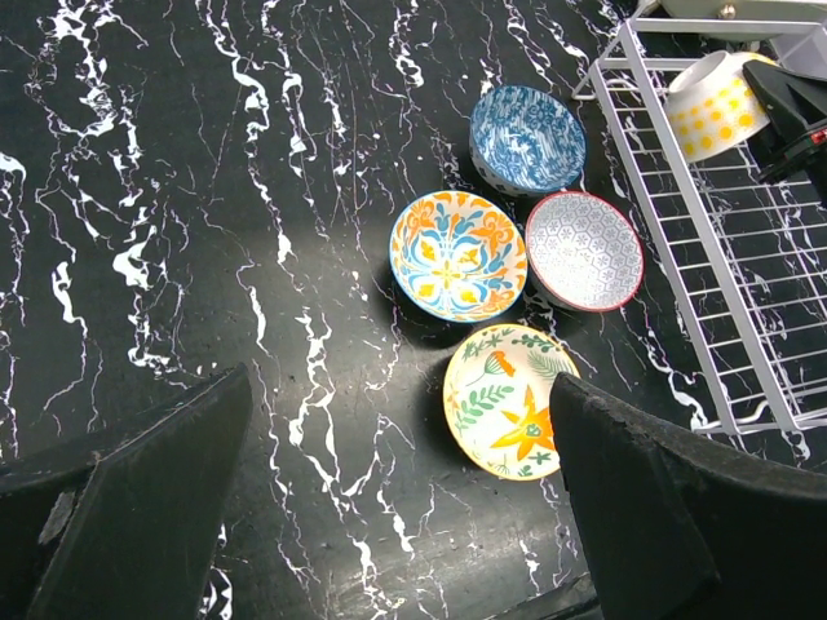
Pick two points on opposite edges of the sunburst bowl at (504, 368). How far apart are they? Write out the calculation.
Real size ≈ 12.0 cm
Edge pixels: (491, 472), (522, 326)
Size in the image = √((522 - 491)² + (472 - 326)²) = 149 px
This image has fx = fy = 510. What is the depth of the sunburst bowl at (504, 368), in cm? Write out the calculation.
Distance from the camera = focal length × real size / size in the image = 510 × 12.0 / 149 = 41.1 cm
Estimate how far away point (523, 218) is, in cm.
51.6
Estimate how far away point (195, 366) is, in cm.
40.6
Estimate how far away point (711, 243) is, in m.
0.423
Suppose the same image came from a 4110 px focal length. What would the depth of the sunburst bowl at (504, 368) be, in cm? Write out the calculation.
Distance from the camera = focal length × real size / size in the image = 4110 × 12.0 / 149 = 331.0 cm
